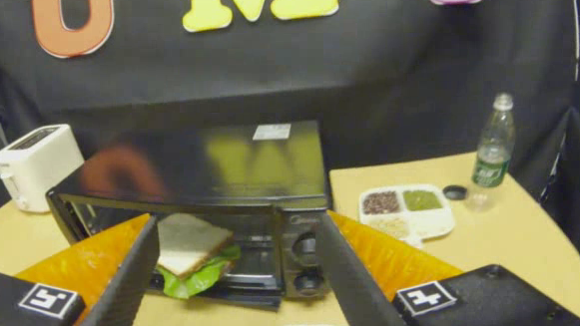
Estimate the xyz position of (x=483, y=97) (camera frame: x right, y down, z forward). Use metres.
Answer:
(0.496, -0.151, 0.689)

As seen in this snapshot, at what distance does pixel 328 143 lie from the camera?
75.2 centimetres

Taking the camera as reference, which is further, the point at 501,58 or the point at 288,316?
the point at 501,58

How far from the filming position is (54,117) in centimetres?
72.9

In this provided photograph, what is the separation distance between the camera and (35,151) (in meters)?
0.527

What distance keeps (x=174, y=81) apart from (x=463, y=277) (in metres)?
0.723

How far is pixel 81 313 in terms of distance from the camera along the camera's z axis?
0.230ft

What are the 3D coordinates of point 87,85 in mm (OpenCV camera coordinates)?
(-518, -208, 683)

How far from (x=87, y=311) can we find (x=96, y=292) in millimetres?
10

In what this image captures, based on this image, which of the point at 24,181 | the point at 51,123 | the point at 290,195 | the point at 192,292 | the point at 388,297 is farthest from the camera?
the point at 51,123

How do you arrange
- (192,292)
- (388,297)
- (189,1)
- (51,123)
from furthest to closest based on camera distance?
1. (51,123)
2. (189,1)
3. (192,292)
4. (388,297)

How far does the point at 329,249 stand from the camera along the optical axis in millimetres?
138

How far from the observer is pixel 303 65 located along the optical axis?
2.190ft

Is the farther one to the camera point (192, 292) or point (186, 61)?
point (186, 61)

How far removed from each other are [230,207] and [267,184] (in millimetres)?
50

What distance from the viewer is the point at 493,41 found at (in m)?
0.620

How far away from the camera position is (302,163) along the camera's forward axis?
0.366 metres

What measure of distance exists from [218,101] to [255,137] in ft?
0.991

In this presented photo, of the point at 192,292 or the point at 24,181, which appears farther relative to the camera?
the point at 24,181

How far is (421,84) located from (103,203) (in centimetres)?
67.8

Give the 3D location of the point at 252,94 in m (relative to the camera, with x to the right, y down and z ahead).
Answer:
(-0.083, -0.173, 0.696)

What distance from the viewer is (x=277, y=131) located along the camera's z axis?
0.460 m

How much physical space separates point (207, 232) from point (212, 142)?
6.20 inches
